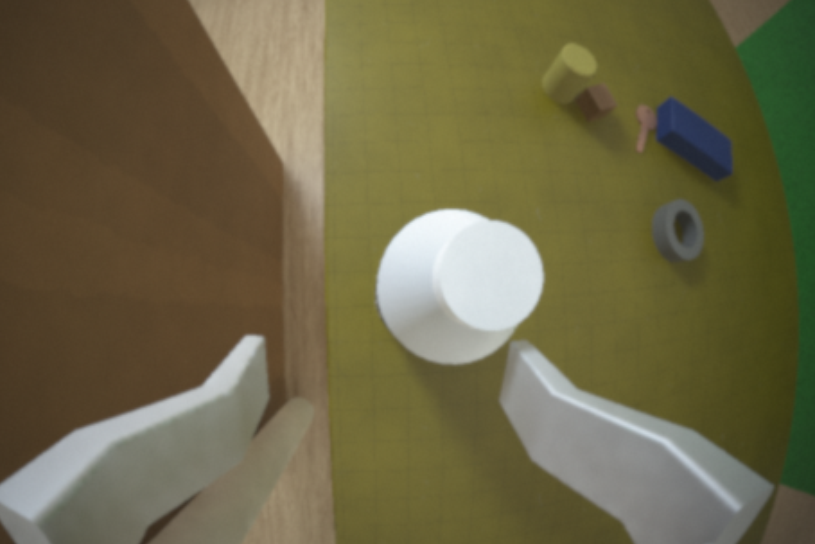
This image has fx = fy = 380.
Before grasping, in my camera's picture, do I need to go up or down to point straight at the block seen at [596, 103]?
up

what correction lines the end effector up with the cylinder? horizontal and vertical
right 5.8 inches, up 5.6 inches

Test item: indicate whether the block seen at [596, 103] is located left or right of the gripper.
right

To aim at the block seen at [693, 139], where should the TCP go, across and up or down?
right 11.4 inches, up 4.4 inches

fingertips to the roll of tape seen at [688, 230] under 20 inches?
yes

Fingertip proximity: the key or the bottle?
the bottle

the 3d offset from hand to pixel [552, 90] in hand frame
right 5.7 inches, up 5.3 inches, forward 7.4 inches

